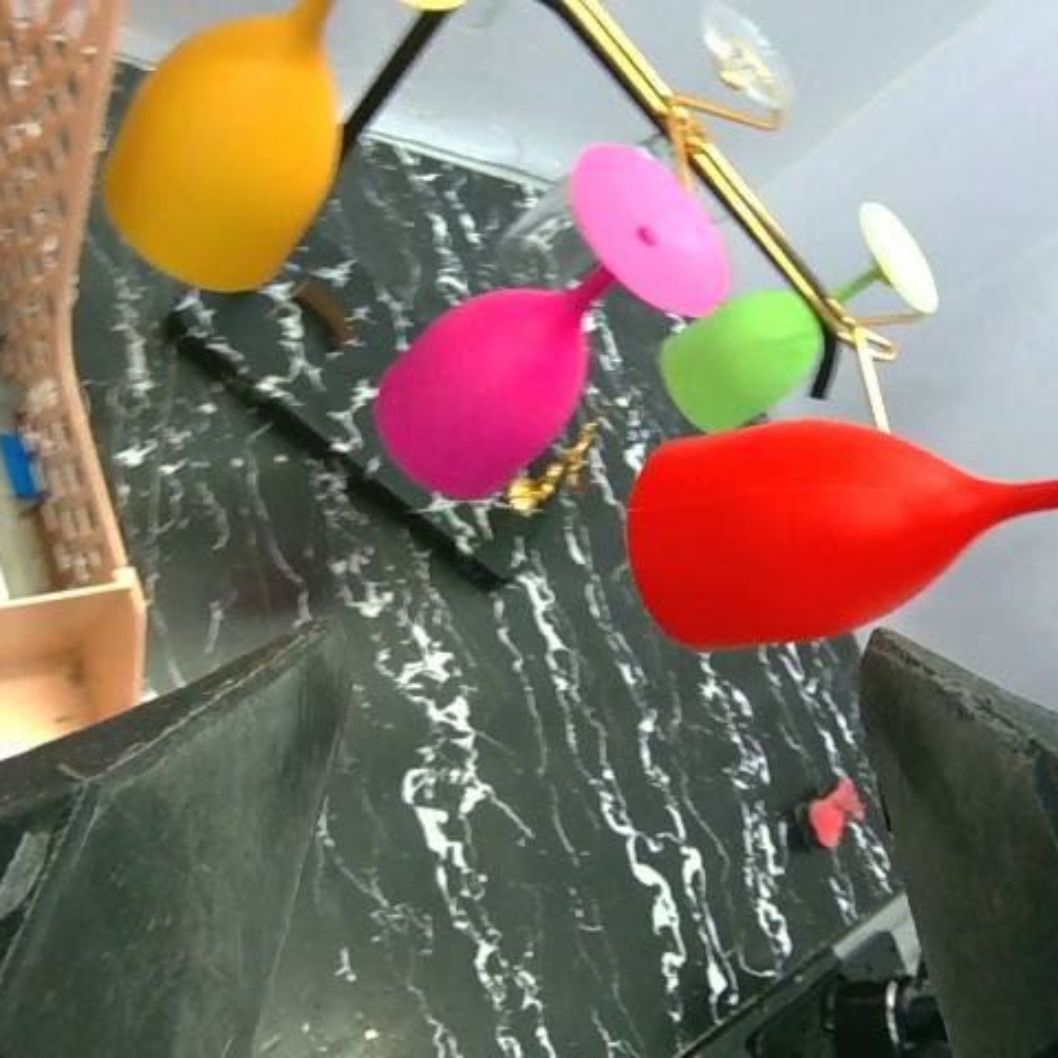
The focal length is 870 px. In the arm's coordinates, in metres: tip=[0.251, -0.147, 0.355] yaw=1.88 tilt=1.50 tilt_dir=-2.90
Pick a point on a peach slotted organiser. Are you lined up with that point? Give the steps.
Peach slotted organiser: at (20, 673)
Where the gripper would land, going straight down: (53, 914)
Gap right in the picture ≈ -0.047 m
Gap up in the picture ≈ 0.093 m
Picture right, in the arm's axes = (cos(yaw), sin(yaw)) = (cos(1.88), sin(1.88)) = (-0.304, 0.953)
Picture up, in the arm's axes = (-sin(yaw), cos(yaw)) = (-0.953, -0.304)
Move = gap right × picture right + gap up × picture up = -0.047 × (-0.304, 0.953) + 0.093 × (-0.953, -0.304) = (-0.074, -0.073) m
New position = tip + move = (0.251, -0.147) + (-0.074, -0.073) = (0.177, -0.220) m
Length of the move = √((-0.074)² + (-0.073)²) = 0.104 m
Lined up (within 0.02 m)? 0.104 ≥ 0.02, so no
